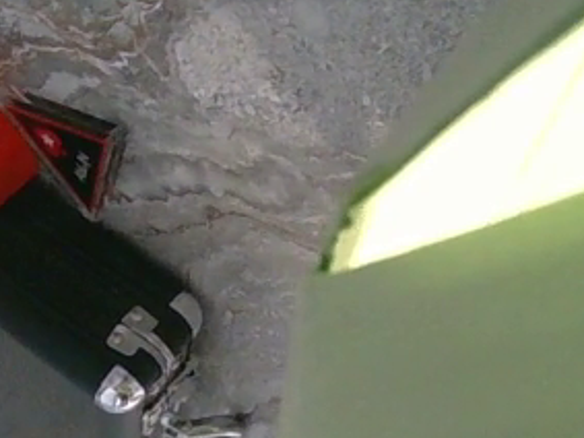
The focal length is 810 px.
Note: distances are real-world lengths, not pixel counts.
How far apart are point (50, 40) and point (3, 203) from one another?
98 mm

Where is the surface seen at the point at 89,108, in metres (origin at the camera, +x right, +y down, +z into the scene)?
(-0.078, -0.042, 0.311)

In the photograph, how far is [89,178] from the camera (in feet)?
1.083

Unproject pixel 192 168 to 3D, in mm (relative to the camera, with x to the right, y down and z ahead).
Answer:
(-37, -18, 299)

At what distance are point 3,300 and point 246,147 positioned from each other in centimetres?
13.9

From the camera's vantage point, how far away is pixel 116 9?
0.855 ft

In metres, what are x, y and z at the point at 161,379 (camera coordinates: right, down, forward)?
(-0.056, 0.069, 0.343)

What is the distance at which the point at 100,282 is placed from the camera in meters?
0.350

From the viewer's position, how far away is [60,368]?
0.333 meters

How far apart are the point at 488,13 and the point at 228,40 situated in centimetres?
8.4

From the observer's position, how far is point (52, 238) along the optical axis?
357mm

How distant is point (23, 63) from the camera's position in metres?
0.316

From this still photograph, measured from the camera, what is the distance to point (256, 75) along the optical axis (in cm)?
24.4

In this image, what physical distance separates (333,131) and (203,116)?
53mm

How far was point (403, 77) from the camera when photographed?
213 millimetres

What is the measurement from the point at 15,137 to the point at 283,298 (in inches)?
5.34

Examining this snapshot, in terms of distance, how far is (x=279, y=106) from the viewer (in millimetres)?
248
